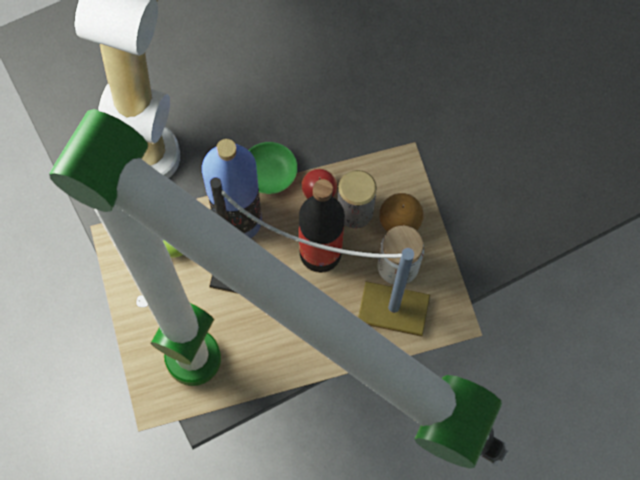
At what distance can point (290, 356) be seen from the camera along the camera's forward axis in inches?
75.96

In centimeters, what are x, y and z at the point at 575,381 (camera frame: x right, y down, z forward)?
(61.6, 34.1, 266.4)

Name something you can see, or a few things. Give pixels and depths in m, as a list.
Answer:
- jar (395,245): 1.878 m

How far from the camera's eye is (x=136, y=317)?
1.950 metres

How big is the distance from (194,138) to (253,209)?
0.257 metres

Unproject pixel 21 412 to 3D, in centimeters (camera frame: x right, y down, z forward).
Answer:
(-70.8, 40.9, 262.3)

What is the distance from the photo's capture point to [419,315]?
1.942 m

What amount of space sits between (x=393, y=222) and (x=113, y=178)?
0.888 metres

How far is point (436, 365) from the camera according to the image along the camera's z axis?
2674 millimetres

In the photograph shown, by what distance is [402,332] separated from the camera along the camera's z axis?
1.943m

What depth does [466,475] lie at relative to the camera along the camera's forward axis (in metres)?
2.584

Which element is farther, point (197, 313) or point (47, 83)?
point (47, 83)

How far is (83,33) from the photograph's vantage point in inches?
64.50

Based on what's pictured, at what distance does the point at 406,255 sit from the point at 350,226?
1.104 feet

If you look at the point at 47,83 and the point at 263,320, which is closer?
the point at 263,320

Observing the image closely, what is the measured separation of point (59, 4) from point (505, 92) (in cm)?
88.7

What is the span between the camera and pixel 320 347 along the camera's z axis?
1.202m

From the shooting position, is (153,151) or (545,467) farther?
(545,467)
